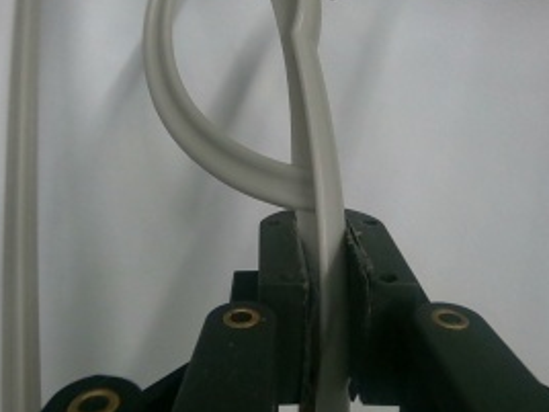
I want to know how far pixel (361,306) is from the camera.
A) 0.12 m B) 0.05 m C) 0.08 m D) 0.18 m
C
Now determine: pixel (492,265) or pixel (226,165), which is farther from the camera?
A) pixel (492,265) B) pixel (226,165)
A
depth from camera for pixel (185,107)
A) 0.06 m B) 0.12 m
B
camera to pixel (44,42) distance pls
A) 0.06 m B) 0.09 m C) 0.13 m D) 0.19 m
D
